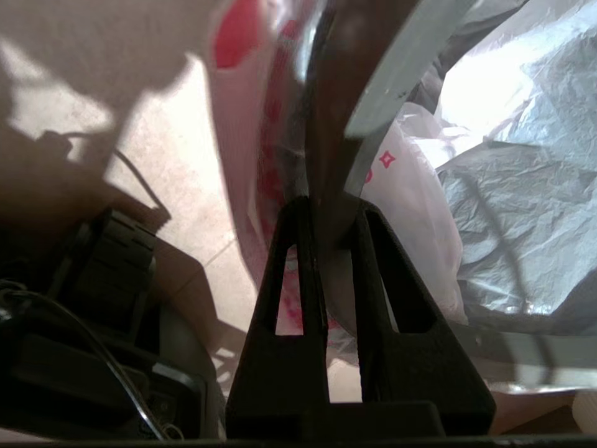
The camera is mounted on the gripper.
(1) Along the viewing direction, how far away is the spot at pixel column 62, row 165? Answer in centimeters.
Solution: 40.3 cm
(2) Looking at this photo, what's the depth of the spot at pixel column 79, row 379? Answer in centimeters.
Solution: 26.7 cm
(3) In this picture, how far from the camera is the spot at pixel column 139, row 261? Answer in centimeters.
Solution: 37.9 cm
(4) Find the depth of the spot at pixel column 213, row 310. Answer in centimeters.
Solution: 56.6 cm
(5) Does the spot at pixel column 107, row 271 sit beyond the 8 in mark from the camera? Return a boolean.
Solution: true
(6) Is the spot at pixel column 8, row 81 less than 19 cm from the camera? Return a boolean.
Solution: false
